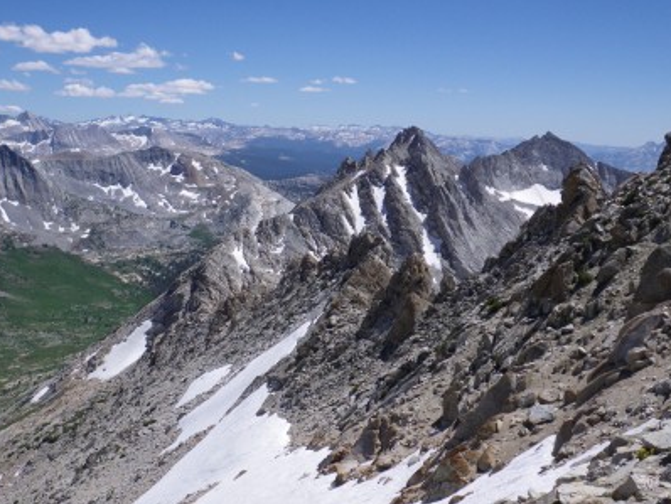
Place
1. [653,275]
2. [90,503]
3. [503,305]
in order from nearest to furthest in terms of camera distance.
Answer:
[653,275]
[503,305]
[90,503]

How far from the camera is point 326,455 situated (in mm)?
41825

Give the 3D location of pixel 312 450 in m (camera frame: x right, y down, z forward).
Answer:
(-1.34, 11.68, 44.47)

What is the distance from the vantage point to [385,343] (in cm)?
5613

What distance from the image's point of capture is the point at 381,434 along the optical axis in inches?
1490

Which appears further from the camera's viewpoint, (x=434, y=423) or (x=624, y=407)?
(x=434, y=423)

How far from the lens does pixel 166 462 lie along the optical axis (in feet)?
191

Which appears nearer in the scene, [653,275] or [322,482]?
[653,275]

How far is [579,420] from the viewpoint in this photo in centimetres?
2462

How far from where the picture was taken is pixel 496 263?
55.3 m

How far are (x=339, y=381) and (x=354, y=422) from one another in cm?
1127

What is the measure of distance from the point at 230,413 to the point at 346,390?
13297 mm

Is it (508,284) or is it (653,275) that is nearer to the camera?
(653,275)

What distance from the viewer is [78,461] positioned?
7158 cm

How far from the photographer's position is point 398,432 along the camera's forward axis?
122 feet

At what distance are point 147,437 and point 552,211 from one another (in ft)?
131

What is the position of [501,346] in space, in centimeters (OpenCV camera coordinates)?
(783, 451, 3695)

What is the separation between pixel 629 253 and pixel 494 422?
11397 millimetres

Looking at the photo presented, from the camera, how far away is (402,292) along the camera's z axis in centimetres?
5883

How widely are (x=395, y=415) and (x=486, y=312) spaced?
9.51 metres

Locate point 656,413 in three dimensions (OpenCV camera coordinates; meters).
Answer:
(9.00, 4.58, 22.19)

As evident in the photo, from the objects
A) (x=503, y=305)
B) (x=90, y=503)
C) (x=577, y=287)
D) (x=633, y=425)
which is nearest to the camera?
(x=633, y=425)

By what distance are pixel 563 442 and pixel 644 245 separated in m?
13.9
